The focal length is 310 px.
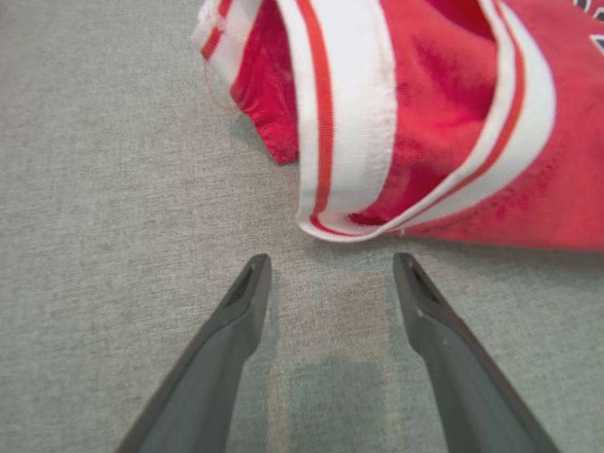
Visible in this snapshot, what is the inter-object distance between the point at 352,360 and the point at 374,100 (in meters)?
0.086

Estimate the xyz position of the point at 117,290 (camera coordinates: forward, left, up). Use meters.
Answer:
(0.119, 0.067, -0.024)

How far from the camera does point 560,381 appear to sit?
0.334 feet

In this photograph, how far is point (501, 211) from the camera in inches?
3.60

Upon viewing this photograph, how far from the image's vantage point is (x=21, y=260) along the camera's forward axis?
0.413 feet

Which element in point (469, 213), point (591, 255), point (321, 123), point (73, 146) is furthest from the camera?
point (73, 146)

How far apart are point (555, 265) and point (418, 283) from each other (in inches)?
3.16

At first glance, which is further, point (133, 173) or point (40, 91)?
point (40, 91)

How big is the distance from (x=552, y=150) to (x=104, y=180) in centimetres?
16.4

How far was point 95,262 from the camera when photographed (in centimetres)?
12.4

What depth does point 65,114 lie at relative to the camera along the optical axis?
155mm

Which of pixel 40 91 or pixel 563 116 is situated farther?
pixel 40 91

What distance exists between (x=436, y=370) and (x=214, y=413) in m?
0.049

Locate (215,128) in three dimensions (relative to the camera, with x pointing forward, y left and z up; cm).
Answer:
(14.7, 3.8, 4.5)

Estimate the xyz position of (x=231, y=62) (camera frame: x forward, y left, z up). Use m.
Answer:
(0.103, 0.022, 0.052)

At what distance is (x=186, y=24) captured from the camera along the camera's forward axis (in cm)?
18.4

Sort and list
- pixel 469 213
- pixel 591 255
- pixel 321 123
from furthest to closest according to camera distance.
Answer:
pixel 591 255 > pixel 469 213 > pixel 321 123

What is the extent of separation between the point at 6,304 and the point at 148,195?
0.063m

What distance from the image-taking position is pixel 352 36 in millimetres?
68

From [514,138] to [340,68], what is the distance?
0.152 ft

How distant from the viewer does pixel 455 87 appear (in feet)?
0.237

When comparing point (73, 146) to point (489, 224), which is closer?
point (489, 224)

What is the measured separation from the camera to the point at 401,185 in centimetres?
8.2
